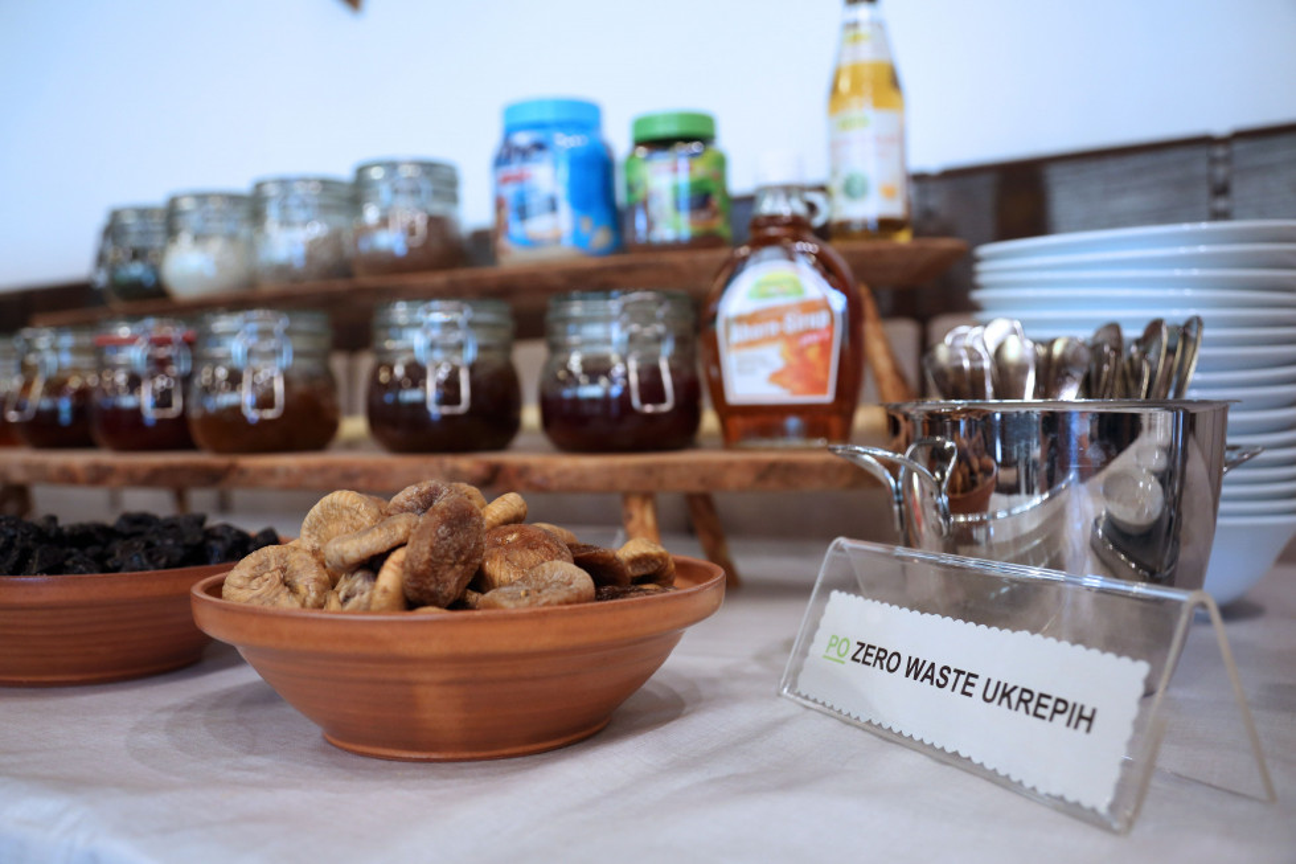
Prompt: Identify the one closer to the camera: the bowl of dried figs seen at column 454, row 623 or the wooden shelf plank seen at column 542, row 283. Return JSON.
Response: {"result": "bowl of dried figs"}

Prompt: How far off is the acrylic sign holder seen at column 1018, row 674 from whoever took this picture in meters? No need to be exact. Return JSON.
Response: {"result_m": 0.62}

Prompt: how far away is the terracotta bowl seen at column 462, row 668 from the camera in this shot
(in meters) No need to be exact. Return JSON.
Response: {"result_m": 0.61}

Prompt: How far does the camera sit from the white sign card seen at column 980, row 693 in meters? No need to be exact. Return JSON.
Response: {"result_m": 0.63}

